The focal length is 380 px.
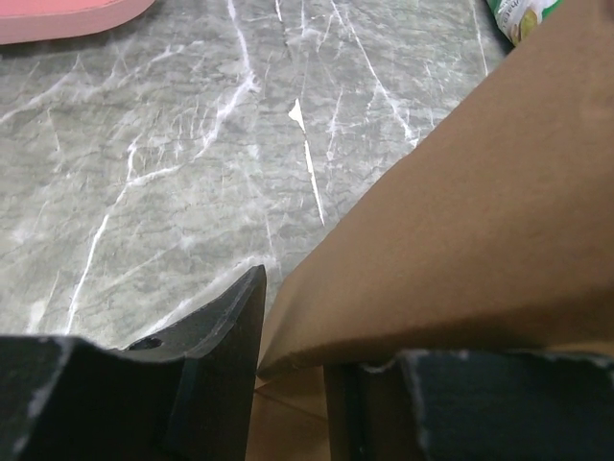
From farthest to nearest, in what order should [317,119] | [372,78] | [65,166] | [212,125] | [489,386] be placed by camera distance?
[372,78] → [317,119] → [212,125] → [65,166] → [489,386]

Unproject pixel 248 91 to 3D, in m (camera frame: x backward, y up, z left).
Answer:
(-0.259, 0.097, 0.039)

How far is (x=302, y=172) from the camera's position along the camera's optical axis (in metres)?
0.246

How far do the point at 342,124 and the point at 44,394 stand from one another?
0.267 metres

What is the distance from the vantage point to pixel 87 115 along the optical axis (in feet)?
0.692

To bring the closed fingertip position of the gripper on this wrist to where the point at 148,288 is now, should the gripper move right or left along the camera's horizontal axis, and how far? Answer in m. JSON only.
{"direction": "left", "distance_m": 0.071}

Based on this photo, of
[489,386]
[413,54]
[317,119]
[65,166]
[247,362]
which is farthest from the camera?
[413,54]

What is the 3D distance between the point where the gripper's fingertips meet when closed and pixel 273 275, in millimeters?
61

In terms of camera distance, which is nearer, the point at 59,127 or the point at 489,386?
the point at 489,386

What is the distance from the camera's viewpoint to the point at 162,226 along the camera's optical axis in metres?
0.199

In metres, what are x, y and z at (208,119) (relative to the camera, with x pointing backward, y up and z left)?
(-0.238, 0.072, 0.062)

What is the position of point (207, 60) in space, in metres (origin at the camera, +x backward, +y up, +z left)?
(-0.258, 0.119, 0.068)

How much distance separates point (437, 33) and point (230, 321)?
1.291 feet

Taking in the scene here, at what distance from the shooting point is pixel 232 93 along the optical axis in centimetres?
25.3

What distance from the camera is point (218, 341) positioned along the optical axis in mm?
78

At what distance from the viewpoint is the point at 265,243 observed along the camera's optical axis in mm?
215

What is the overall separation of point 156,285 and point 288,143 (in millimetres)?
125

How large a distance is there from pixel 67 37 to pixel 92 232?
0.132 m

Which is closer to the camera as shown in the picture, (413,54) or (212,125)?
(212,125)

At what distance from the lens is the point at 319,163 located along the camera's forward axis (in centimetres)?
25.3

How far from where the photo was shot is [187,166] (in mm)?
219

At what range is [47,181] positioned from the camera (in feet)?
0.618

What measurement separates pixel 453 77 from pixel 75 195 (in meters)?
0.330

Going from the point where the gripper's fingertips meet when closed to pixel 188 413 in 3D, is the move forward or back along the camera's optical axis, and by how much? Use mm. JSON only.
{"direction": "back", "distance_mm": 92}

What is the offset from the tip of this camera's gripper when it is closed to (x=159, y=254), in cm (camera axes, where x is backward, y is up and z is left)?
(-4.3, 0.6, 6.9)

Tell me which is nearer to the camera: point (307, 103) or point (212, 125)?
point (212, 125)
